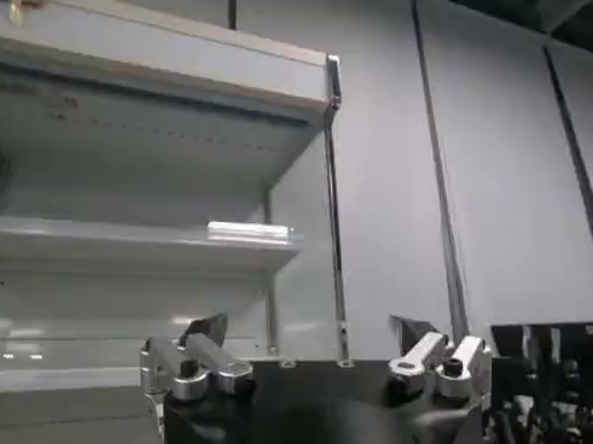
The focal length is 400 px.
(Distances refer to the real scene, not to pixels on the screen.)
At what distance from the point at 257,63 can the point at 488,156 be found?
1856 mm

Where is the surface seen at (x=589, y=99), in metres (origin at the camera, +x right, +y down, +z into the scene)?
(2.195, -0.917, 3.039)

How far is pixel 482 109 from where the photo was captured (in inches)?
99.77

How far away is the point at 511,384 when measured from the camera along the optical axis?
55.41 inches

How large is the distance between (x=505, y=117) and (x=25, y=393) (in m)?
2.833

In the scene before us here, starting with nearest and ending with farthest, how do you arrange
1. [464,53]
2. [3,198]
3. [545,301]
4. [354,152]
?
[3,198]
[354,152]
[545,301]
[464,53]

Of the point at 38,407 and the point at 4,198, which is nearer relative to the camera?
the point at 38,407

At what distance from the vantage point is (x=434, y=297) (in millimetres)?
1982

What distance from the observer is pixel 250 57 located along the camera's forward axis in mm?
1064

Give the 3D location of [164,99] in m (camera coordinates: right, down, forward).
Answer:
(-0.353, -0.327, 1.057)

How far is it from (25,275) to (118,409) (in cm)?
49.1

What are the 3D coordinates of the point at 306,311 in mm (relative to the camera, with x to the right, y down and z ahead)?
(27, 259, 1147)

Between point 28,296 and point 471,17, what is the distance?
3040mm

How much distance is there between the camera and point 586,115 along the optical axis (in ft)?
9.711

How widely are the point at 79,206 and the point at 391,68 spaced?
72.17 inches

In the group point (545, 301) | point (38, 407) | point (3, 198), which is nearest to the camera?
point (38, 407)

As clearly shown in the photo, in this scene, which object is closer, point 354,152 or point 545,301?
point 354,152

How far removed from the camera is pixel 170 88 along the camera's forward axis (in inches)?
39.98

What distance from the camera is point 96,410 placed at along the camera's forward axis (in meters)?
1.119

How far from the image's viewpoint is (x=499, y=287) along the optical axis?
2.174 meters

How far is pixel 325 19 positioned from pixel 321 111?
1364 mm

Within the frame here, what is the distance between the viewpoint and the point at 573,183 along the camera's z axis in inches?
105.23

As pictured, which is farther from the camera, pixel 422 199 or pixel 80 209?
pixel 422 199
